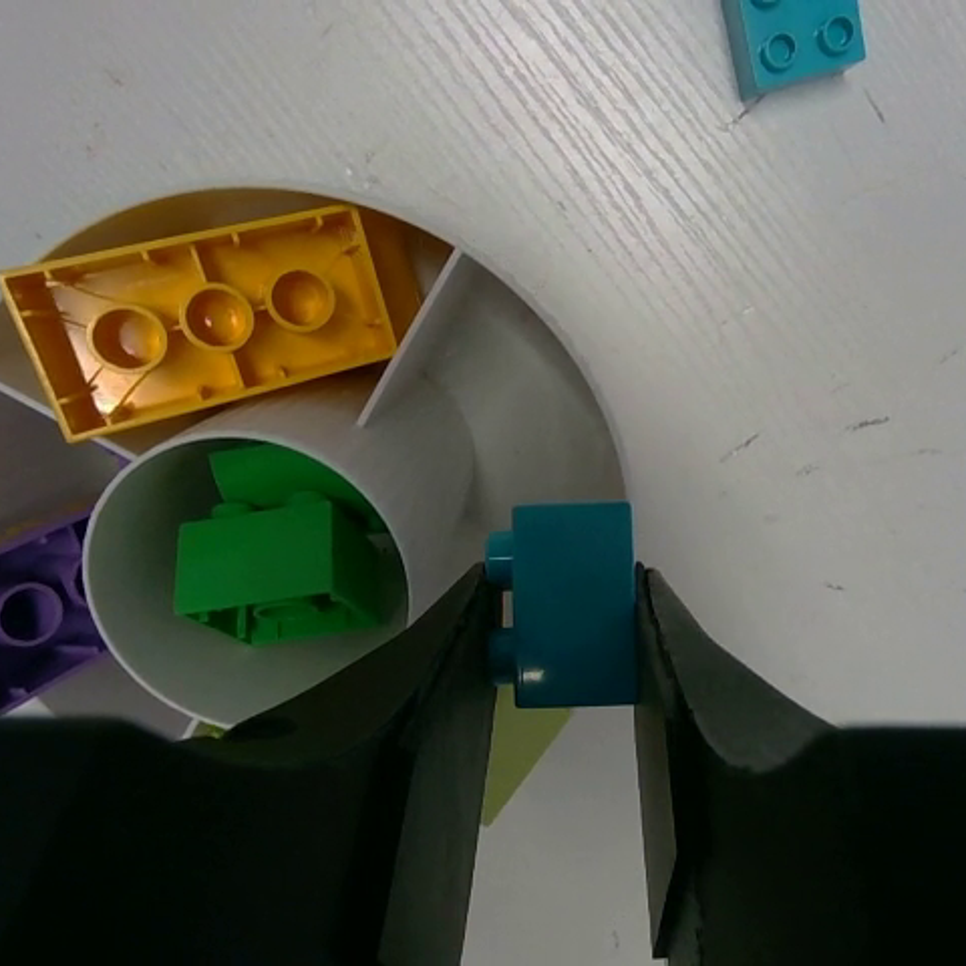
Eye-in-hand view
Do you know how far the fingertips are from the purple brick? 11.7 cm.
